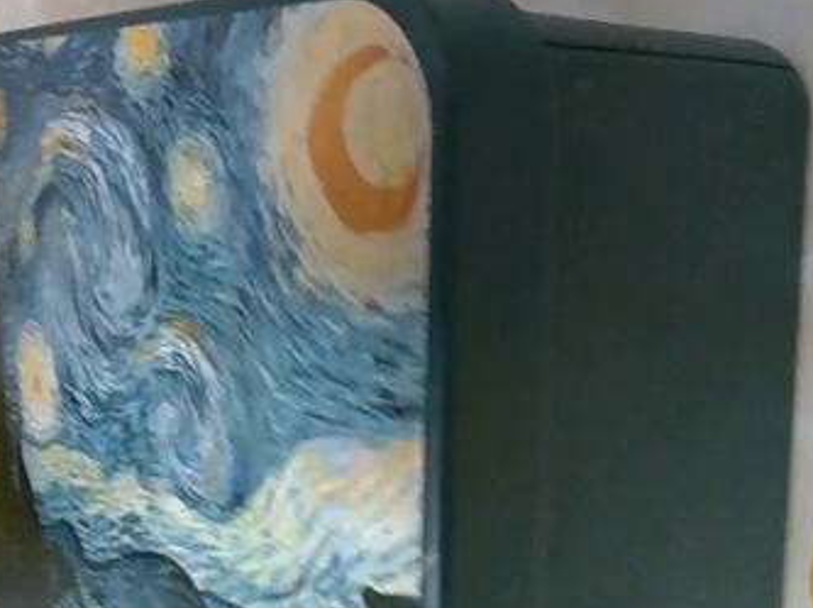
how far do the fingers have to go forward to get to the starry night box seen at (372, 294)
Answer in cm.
2
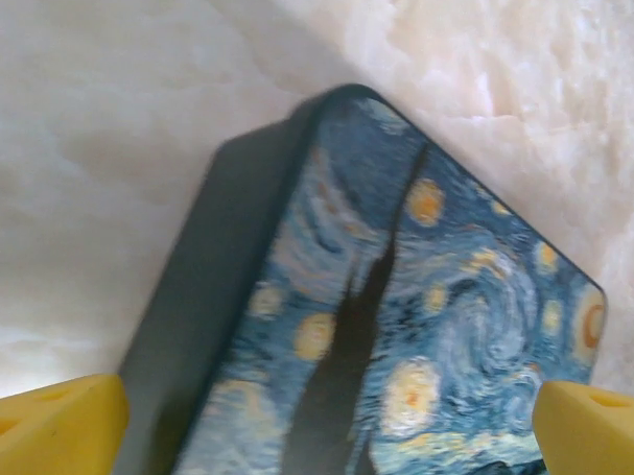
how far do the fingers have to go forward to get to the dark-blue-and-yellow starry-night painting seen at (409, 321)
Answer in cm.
2
